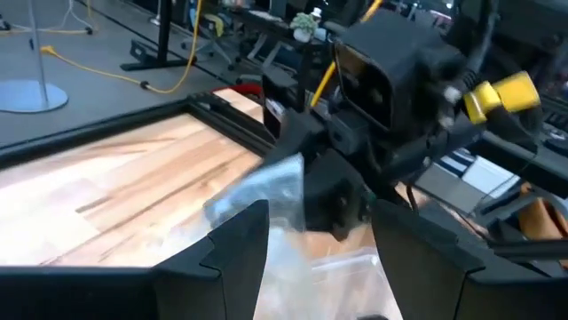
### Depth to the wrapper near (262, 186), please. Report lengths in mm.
146 mm

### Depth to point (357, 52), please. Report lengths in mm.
135 mm

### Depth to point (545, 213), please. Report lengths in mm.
1003 mm

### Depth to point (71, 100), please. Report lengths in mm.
1785 mm

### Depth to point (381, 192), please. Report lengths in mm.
160 mm

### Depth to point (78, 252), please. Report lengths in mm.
271 mm

